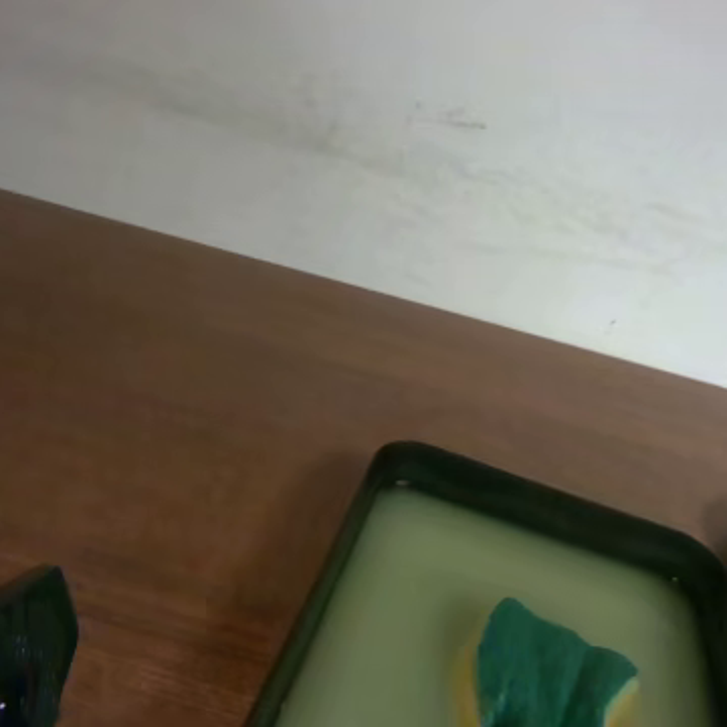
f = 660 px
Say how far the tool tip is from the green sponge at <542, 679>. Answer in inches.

about 7.6 in

